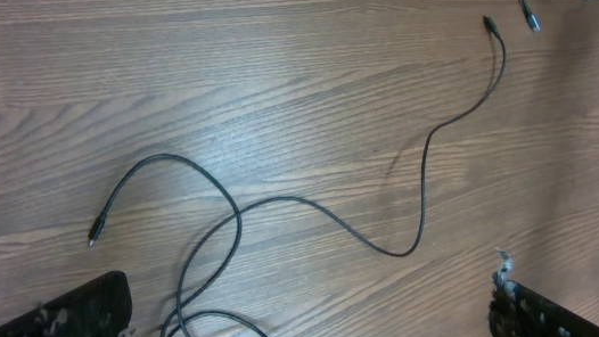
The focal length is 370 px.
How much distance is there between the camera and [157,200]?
0.422 m

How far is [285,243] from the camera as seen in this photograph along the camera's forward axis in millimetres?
463

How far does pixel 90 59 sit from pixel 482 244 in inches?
22.64

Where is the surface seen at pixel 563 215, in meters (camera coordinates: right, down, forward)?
(0.447, 0.080, 0.605)

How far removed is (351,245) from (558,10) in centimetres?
55.7

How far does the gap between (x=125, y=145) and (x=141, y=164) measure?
2.7 centimetres

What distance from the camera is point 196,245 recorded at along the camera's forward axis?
0.430 metres

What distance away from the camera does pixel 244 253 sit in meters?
0.448

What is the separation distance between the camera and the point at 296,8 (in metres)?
0.480

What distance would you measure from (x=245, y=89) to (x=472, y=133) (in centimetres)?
34.7

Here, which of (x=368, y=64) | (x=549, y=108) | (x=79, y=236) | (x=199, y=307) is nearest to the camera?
(x=79, y=236)

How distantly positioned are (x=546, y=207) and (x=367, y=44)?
1.324 feet

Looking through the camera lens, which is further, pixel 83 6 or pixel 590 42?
pixel 590 42

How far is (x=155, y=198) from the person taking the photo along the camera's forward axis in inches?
16.59

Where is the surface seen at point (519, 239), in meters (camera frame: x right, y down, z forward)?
(0.352, 0.114, 0.574)

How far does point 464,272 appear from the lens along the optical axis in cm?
54.0

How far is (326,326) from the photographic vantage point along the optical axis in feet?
1.556

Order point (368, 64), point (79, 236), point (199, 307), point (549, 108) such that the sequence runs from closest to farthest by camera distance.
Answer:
point (79, 236)
point (199, 307)
point (368, 64)
point (549, 108)

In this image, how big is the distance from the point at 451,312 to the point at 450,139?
0.833ft

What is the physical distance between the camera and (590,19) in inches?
25.41

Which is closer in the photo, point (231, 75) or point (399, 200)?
point (231, 75)

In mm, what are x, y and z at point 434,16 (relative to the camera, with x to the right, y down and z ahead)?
(203, -228, 543)

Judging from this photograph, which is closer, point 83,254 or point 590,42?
point 83,254
